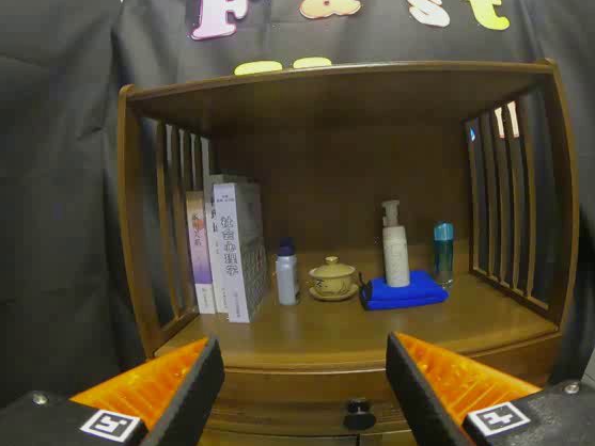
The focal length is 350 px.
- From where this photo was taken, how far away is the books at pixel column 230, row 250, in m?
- Approx. 0.507 metres
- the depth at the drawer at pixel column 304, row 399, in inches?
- Approx. 14.9 inches
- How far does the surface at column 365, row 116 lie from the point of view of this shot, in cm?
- Approx. 57.1 centimetres
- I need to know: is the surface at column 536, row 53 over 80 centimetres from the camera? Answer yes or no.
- Yes
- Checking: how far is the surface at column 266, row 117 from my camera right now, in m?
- Approx. 0.542 metres
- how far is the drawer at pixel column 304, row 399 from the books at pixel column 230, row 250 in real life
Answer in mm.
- Approx. 263 millimetres
